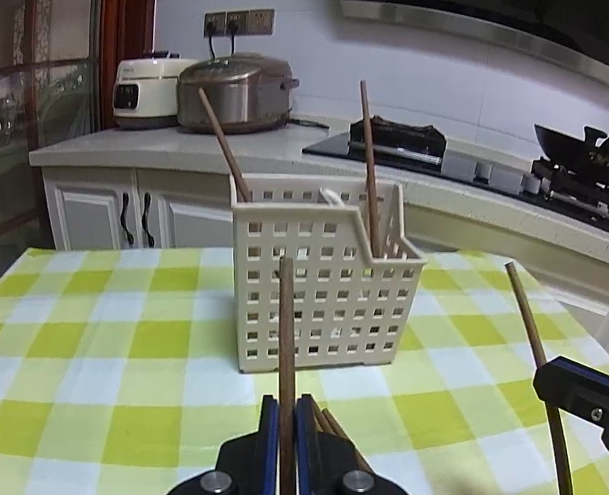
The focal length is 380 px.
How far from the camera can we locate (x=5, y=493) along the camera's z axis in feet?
0.524

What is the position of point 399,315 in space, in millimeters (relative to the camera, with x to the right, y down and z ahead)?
(80, 55, 309)

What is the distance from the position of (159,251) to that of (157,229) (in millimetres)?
359

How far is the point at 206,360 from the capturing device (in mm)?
317

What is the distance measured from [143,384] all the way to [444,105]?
3.638 feet

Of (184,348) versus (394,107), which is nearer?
(184,348)

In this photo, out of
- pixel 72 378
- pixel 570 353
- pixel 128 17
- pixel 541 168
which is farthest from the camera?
pixel 128 17

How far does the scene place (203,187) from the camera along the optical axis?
75.2cm

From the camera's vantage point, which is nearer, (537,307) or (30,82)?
(537,307)

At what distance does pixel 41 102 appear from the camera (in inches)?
39.39

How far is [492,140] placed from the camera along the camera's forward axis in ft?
3.448

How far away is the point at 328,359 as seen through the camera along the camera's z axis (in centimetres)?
31.4

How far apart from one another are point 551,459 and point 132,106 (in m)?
1.200

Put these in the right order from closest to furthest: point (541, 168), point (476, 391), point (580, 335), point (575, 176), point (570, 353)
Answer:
point (476, 391) → point (570, 353) → point (580, 335) → point (575, 176) → point (541, 168)

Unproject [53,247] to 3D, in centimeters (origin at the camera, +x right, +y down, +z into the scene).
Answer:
(-90.3, -3.5, 117.5)

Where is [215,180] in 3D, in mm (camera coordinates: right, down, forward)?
(-173, -136, 737)

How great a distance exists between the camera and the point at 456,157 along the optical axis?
3.017ft

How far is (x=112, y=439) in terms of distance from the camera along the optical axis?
225 mm

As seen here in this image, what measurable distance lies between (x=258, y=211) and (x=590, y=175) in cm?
80.7

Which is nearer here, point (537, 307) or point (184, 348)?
point (184, 348)

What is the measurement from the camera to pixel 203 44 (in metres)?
1.208

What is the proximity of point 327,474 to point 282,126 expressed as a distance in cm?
109.4

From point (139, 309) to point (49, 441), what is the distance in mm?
184
